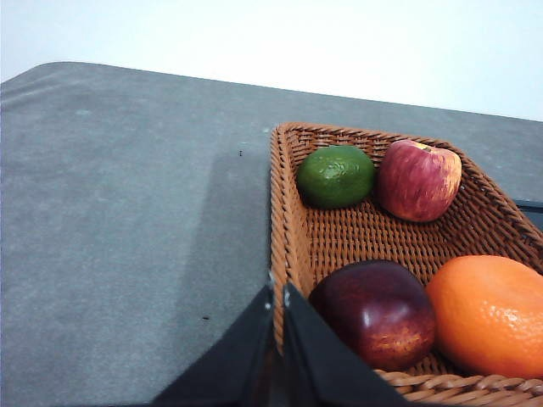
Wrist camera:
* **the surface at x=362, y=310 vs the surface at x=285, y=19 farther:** the surface at x=285, y=19
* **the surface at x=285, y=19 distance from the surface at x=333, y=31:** 8.3 cm
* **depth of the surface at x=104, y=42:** 66.0 cm
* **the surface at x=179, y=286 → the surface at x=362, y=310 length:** 14.2 cm
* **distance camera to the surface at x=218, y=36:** 65.8 cm
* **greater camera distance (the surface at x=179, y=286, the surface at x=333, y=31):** the surface at x=333, y=31
